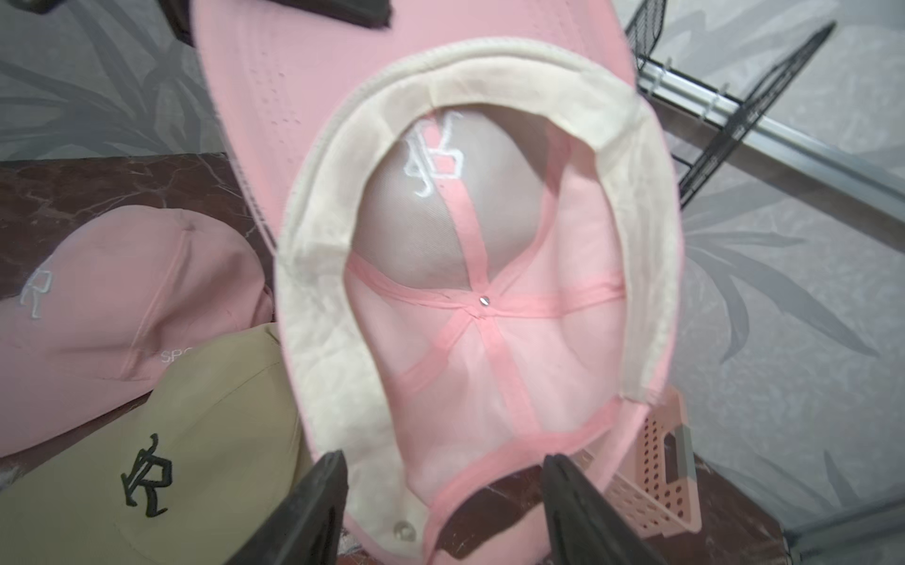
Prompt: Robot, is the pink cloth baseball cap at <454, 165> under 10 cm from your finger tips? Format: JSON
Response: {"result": false}

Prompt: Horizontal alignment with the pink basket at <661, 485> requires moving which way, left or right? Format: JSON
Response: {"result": "right"}

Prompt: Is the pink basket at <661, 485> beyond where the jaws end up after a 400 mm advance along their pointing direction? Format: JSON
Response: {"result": false}

